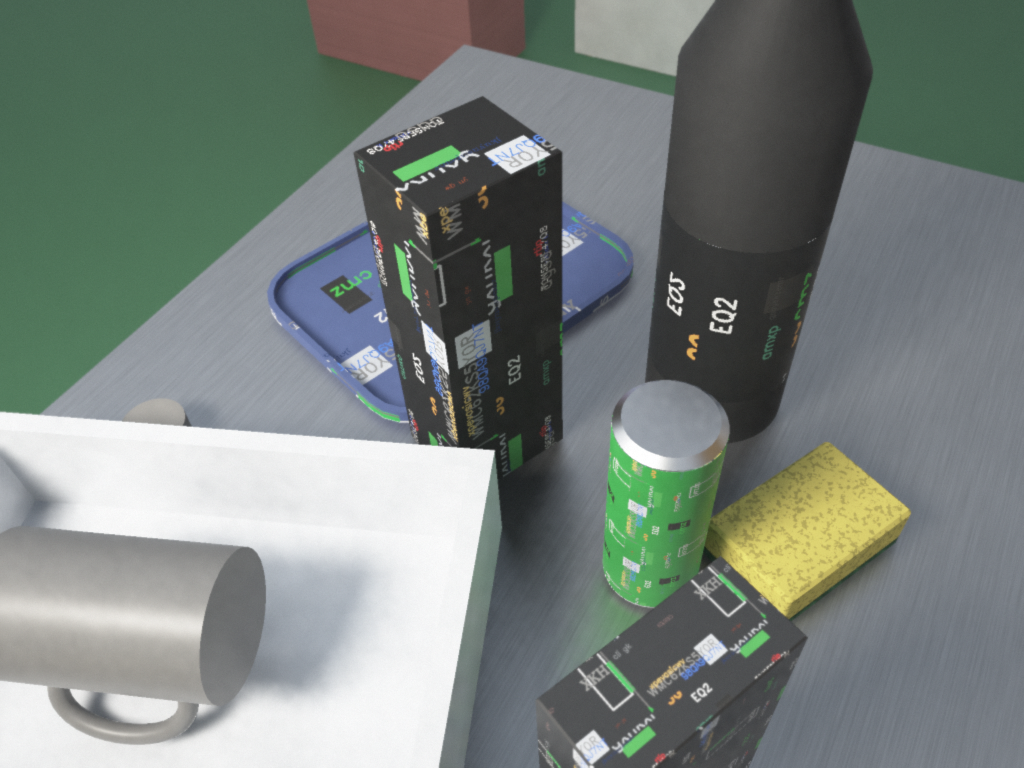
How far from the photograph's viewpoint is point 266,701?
0.460 m

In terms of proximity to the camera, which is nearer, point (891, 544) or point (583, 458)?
point (891, 544)

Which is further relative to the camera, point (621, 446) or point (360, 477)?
point (360, 477)

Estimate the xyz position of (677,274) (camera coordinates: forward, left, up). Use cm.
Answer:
(48.1, -8.9, 5.9)

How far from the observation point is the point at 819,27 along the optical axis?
374 mm

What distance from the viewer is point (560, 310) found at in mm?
481

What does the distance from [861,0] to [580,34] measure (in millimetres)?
756

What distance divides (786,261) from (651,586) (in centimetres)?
18.0

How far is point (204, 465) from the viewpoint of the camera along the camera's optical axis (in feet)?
1.626

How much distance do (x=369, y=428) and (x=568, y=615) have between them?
7.18 inches

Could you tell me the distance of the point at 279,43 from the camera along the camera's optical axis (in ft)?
7.392

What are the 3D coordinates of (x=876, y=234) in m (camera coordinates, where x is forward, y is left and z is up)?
(0.685, -0.279, 0.115)

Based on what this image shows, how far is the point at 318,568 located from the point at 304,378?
15.2 cm

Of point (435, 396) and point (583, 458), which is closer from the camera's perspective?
point (435, 396)

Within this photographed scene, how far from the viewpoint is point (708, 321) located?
0.486 metres

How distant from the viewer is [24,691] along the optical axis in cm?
46.9

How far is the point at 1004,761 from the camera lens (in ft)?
1.403
